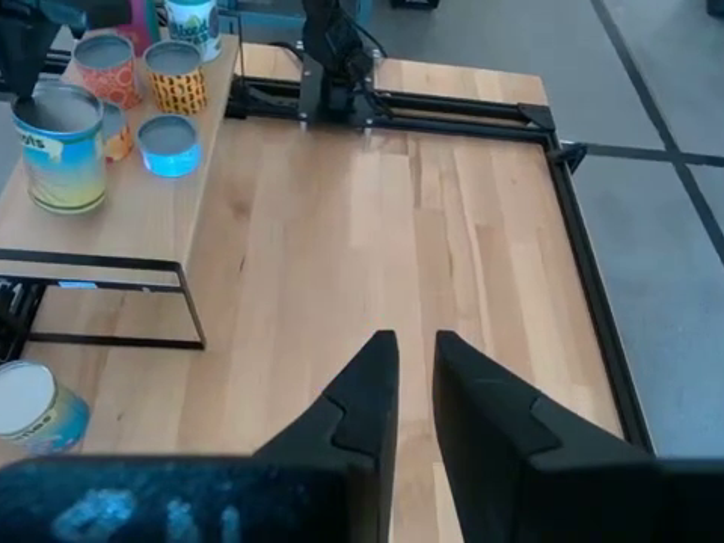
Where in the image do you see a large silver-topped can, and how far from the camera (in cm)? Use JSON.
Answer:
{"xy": [61, 144], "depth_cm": 40.8}

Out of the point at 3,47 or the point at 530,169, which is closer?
the point at 3,47

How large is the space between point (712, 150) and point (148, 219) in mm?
2666

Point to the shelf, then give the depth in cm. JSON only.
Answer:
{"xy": [136, 213], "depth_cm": 49.8}

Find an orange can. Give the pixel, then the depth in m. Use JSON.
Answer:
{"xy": [175, 76], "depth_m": 0.533}

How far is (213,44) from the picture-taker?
626 millimetres

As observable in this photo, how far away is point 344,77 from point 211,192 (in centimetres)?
26.9

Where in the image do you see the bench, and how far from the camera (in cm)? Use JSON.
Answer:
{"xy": [391, 227], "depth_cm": 72.1}

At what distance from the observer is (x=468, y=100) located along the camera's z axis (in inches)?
34.22

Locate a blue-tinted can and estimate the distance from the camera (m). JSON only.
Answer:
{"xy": [168, 145], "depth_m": 0.526}

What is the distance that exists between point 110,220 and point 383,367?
0.49m

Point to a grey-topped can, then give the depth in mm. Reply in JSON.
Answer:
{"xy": [106, 68], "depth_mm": 519}

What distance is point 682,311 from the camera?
1783 mm

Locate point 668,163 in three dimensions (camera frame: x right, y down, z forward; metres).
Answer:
(1.396, -0.490, 2.212)

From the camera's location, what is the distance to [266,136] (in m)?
0.79

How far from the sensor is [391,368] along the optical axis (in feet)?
0.27

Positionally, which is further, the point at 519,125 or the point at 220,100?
the point at 519,125

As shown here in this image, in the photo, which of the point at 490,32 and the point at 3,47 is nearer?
the point at 3,47

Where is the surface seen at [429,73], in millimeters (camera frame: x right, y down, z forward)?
(127, -376, 924)

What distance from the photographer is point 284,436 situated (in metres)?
0.06

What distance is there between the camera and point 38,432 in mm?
448

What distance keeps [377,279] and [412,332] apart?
0.290 ft

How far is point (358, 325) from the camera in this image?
630 mm
